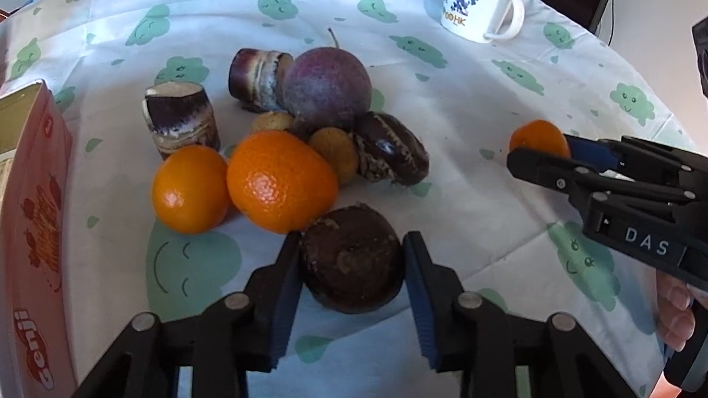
Q1. If a cloth were dragged sideways across the view toward the right, which would be the final one it met, the smaller orange seen at (538, 134) or the dark brown round fruit seen at (352, 256)?
A1. the smaller orange

Q2. In a depth map coloured red for near and blue for far, would the dark brown round fruit seen at (352, 256) be bluer than the smaller orange seen at (538, 134)?
A2. no

Q3. Would pushing the dark brown round fruit seen at (352, 256) to the right, as seen from the camera, move it toward the smaller orange seen at (538, 134)?
A3. yes

Q4. Moving straight from the camera at a steady speed, which of the smaller orange seen at (538, 134) or the dark brown round fruit seen at (352, 256) would be reached sooner?
A4. the dark brown round fruit

